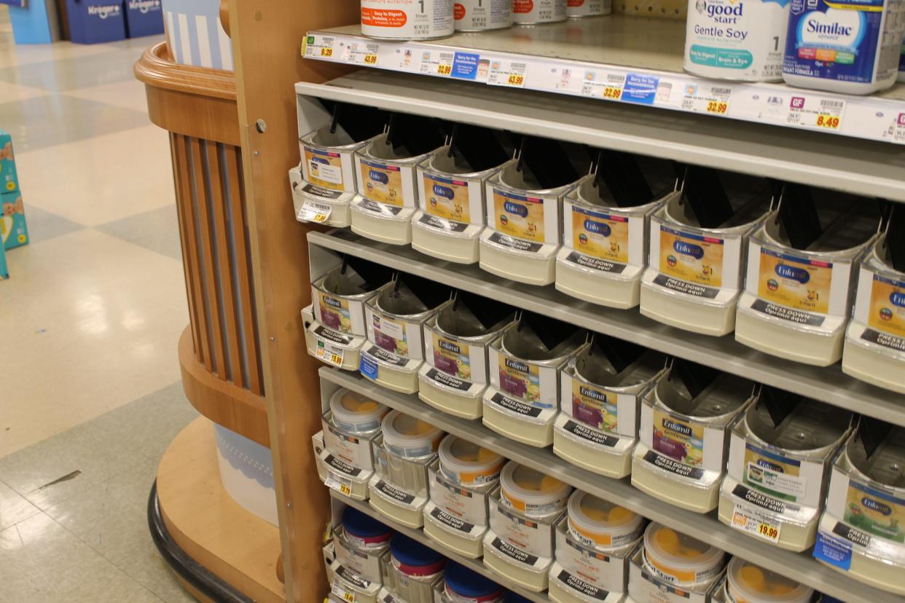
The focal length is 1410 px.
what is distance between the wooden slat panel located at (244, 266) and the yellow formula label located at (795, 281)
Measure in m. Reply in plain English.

That's roughly 1.12 m.

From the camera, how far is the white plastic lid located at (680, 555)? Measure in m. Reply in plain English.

Roughly 1.92 m from the viewpoint.

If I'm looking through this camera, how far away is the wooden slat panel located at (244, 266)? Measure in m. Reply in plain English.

Maybe 2.48 m.

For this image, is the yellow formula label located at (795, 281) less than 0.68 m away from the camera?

nope

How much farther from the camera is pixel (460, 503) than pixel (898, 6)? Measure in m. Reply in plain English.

It's 0.60 m deeper.

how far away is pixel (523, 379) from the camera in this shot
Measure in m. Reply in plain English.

1.98 m from the camera.

